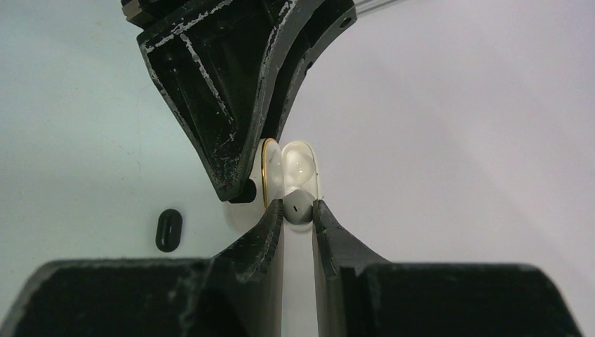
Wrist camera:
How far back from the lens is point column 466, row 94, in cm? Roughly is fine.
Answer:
From the viewpoint of this photo, point column 466, row 94 is 62 centimeters away.
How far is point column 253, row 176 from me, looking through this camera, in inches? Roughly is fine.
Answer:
From the lens, point column 253, row 176 is about 6 inches away.
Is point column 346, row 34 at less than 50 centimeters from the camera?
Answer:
nope
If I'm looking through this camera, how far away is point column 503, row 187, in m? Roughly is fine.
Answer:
The camera is separated from point column 503, row 187 by 0.57 meters.
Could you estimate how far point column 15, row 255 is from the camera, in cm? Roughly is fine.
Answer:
In camera coordinates, point column 15, row 255 has a depth of 32 centimeters.
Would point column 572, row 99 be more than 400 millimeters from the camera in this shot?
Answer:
yep
